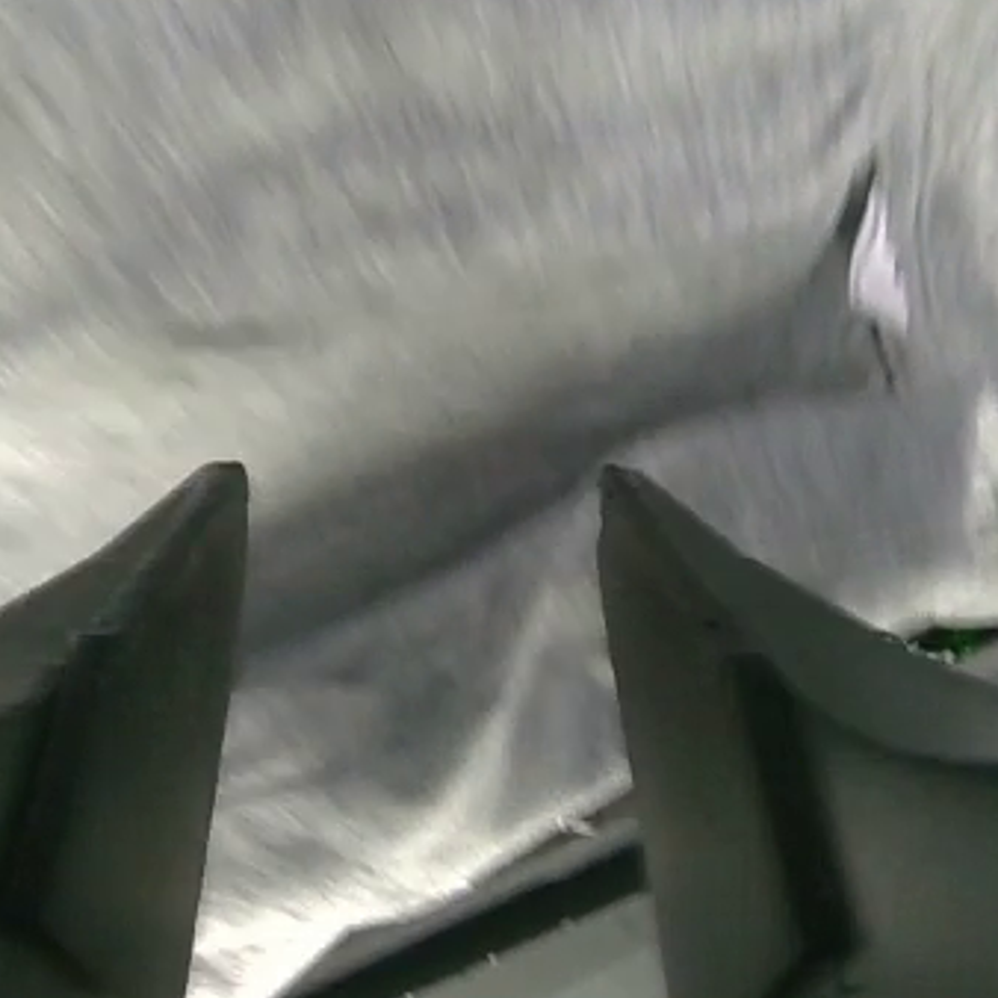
how far left or right do the fingers have to go to be in line with the grey cloth at 60,66
Measure in inches. Positive means left.
+1.7

Along the approach axis only, how far from the fingertips to the grey cloth at 60,66, in inches?
1.3

